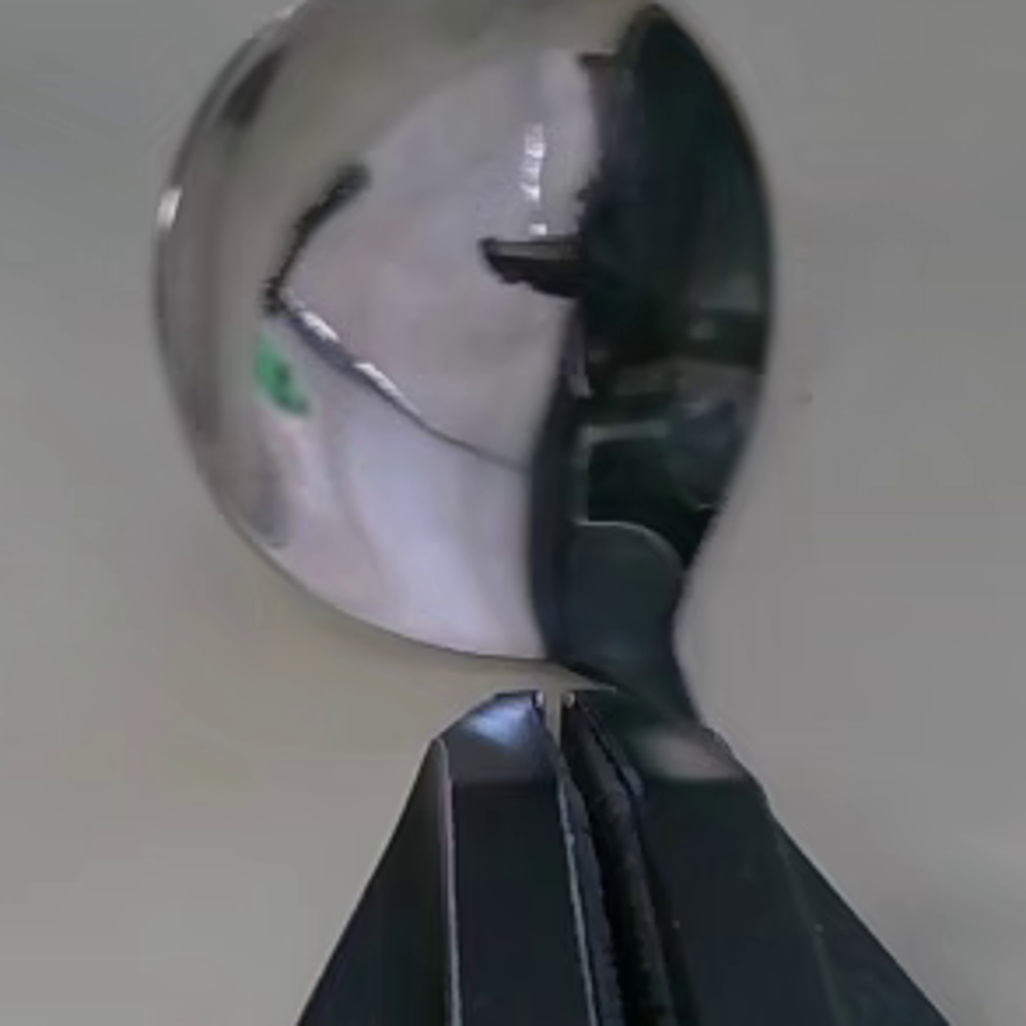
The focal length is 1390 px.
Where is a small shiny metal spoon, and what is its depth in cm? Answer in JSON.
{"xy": [400, 218], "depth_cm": 9.5}
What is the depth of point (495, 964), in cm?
6.6
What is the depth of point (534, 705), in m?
0.101
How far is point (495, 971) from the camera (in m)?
0.066
